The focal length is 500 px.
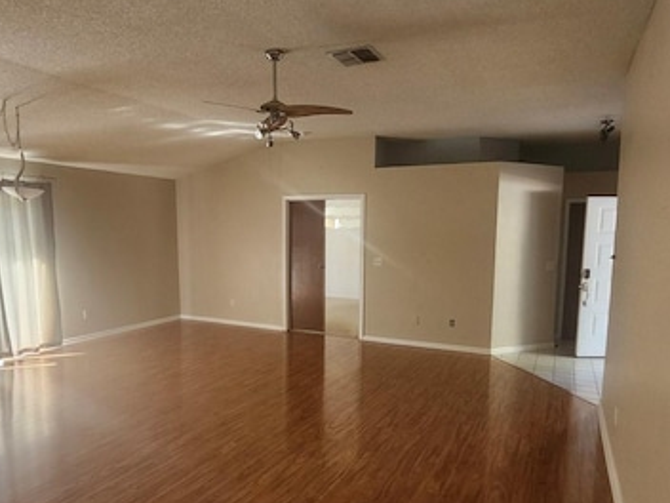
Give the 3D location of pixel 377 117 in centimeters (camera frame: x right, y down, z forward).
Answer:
(43, -139, 548)

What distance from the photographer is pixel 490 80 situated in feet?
13.5

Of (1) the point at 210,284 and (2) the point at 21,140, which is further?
(1) the point at 210,284

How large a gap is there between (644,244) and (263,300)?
5705 millimetres

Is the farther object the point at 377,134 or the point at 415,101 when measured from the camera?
the point at 377,134

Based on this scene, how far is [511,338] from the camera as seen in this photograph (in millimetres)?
6395

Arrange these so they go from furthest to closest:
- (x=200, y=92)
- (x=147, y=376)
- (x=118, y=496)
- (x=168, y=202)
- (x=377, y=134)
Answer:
1. (x=168, y=202)
2. (x=377, y=134)
3. (x=147, y=376)
4. (x=200, y=92)
5. (x=118, y=496)

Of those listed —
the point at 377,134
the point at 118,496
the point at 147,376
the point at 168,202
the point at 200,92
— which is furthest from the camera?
the point at 168,202

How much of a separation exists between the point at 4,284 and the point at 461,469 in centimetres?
545

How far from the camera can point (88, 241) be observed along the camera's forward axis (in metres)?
6.68

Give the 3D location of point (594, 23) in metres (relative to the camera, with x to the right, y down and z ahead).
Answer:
(1.44, -1.25, 3.03)

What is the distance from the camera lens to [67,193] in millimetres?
6407

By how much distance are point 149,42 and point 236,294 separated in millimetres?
5102

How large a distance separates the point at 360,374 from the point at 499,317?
2.09m

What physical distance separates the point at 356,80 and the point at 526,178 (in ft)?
10.5

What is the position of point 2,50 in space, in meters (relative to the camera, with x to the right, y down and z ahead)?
(-2.12, -1.26, 3.16)

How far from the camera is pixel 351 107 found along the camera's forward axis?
499 cm

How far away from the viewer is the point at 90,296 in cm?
673

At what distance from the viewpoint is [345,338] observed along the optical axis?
704 centimetres

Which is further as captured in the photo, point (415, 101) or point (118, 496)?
point (415, 101)

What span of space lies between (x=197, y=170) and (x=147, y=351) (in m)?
3.12

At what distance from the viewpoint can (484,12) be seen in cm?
286

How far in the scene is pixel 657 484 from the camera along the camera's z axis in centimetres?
183
